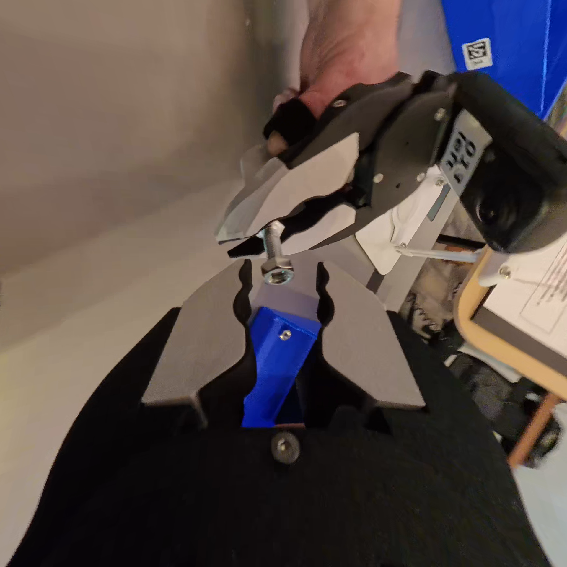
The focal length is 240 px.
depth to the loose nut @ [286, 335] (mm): 340
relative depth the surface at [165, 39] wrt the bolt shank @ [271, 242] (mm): 24
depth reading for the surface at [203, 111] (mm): 190
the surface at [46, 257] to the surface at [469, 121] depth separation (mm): 39
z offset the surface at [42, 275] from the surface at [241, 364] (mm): 98
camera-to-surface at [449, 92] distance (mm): 126
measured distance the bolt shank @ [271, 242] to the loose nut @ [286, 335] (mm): 226
